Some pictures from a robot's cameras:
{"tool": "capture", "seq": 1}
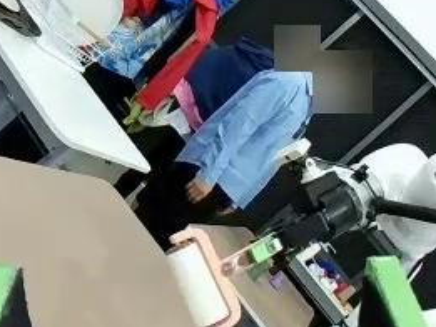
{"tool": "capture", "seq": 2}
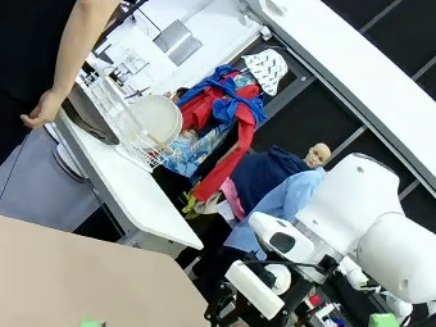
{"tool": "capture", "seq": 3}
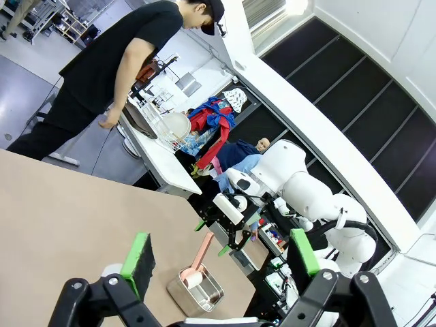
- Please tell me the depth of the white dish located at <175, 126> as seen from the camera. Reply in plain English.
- From the lens, the white dish located at <175, 126> is about 1.84 m away.
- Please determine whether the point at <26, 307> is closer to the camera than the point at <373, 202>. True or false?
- True
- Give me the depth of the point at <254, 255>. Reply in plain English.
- From the viewpoint of this photo, the point at <254, 255> is 2.17 m away.
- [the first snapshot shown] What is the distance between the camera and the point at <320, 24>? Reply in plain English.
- The point at <320, 24> sits 4.46 m from the camera.
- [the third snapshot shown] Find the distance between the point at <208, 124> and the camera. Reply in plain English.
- The picture puts the point at <208, 124> at a depth of 2.43 m.
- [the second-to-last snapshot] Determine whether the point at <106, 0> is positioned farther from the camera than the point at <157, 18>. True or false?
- False
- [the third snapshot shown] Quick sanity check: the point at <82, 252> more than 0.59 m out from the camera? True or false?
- False
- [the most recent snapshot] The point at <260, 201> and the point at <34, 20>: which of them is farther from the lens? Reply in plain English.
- Of the point at <260, 201> and the point at <34, 20>, the more remote from the camera is the point at <34, 20>.
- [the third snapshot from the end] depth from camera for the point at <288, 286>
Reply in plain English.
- The camera sees the point at <288, 286> at a depth of 2.84 m.
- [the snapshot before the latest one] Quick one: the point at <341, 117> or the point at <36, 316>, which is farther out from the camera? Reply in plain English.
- Of the pair the point at <36, 316> and the point at <341, 117>, the one farther out is the point at <341, 117>.
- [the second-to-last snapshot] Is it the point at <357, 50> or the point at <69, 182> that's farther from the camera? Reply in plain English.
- Of the point at <357, 50> and the point at <69, 182>, the more remote from the camera is the point at <357, 50>.
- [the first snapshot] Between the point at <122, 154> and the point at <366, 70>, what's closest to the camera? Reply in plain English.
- Comparing how far the point at <122, 154> and the point at <366, 70> are from the camera, the nearer is the point at <122, 154>.
